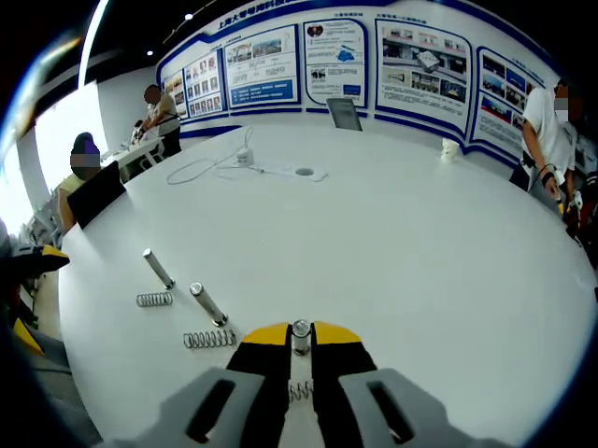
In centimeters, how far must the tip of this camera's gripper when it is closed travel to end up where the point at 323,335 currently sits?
3.6

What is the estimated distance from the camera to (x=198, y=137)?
9.952 feet

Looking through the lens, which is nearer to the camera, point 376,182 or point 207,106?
point 376,182

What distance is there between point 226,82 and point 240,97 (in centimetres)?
38.2

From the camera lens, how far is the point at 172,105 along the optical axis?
5.543 ft

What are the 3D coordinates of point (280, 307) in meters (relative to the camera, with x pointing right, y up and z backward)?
(-0.022, -0.076, -0.183)

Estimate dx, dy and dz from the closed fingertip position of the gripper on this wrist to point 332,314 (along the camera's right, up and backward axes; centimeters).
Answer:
(2.4, -1.8, -5.0)

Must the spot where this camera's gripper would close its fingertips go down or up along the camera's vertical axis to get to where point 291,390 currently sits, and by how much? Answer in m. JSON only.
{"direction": "down", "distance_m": 0.060}

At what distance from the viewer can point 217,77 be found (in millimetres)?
2048

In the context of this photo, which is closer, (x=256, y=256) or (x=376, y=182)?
(x=256, y=256)

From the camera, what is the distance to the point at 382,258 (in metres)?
0.228

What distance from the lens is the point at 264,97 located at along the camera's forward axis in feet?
6.723

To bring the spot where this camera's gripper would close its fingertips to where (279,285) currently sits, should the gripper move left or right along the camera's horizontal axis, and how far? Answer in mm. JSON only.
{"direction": "left", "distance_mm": 28}

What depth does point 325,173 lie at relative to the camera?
42.5 cm

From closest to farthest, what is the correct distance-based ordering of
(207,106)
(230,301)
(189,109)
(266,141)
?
(230,301) → (266,141) → (207,106) → (189,109)

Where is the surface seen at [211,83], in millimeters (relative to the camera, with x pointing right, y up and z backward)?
(-1410, 2286, -2155)

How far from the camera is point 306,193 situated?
354 millimetres

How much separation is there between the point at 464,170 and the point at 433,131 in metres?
1.364

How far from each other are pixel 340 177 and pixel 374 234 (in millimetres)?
189

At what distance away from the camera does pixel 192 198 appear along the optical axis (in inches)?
14.39

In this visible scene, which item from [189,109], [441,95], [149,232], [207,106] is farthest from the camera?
[189,109]

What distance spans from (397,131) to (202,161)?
185.8cm

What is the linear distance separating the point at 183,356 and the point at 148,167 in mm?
2357

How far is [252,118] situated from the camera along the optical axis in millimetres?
2323

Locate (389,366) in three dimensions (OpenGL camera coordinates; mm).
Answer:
(75, -118, -128)

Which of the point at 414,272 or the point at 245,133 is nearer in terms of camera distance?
the point at 414,272

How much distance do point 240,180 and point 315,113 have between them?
6.474 ft
